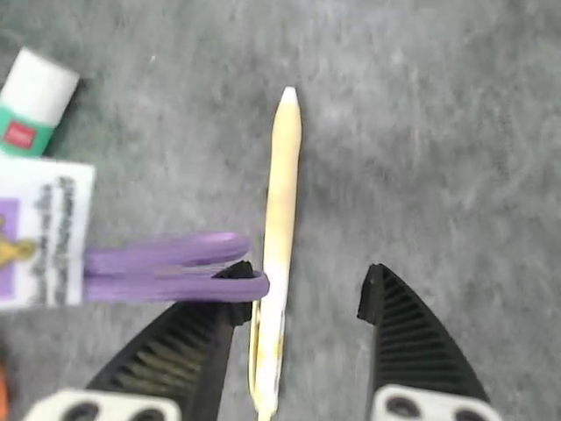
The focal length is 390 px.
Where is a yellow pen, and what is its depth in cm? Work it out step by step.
Pixel: (282, 193)
Edges: (264, 252), (291, 255)
Size in the image = sqrt((291 - 264)^2 + (255 - 252)^2) = 27 px
Real size: about 1.1 cm
Distance from the camera = focal length * real size / size in the image = 390 * 1.1 / 27 = 15.9 cm
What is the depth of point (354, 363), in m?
0.18
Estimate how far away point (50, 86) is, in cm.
14.7
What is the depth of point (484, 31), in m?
0.16
